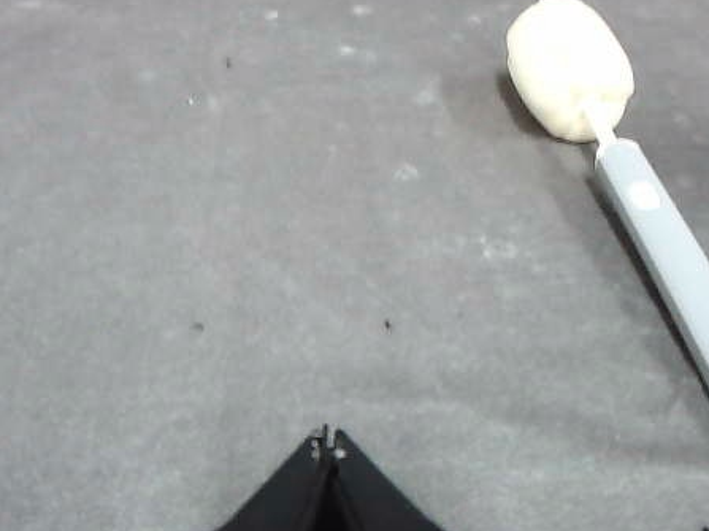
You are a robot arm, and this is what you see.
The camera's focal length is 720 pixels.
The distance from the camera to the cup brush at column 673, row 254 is 0.28 m.
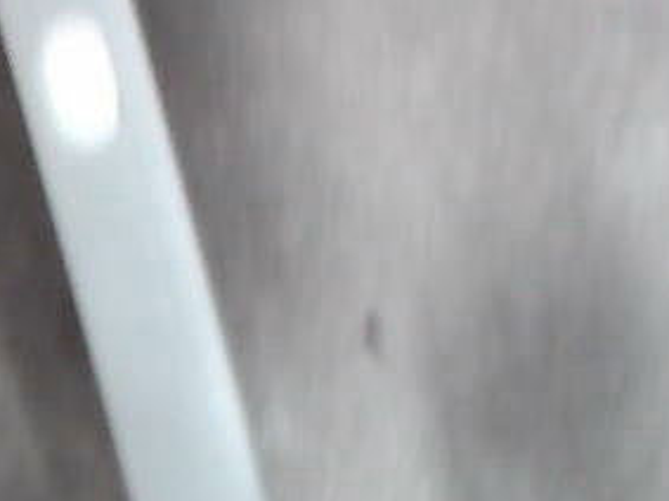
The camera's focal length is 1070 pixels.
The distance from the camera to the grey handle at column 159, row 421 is 0.15 m.
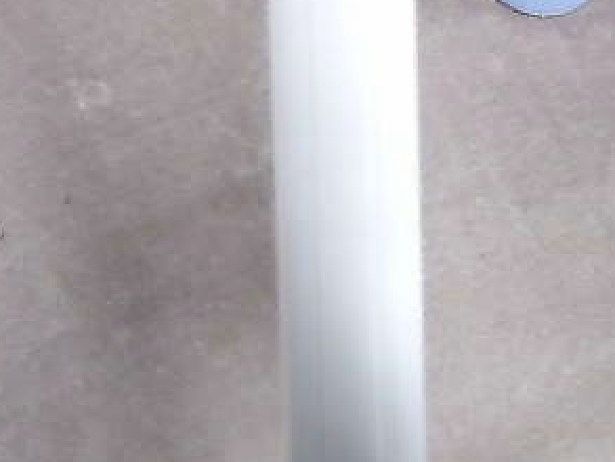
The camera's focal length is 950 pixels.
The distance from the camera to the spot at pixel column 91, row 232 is 0.37 m.
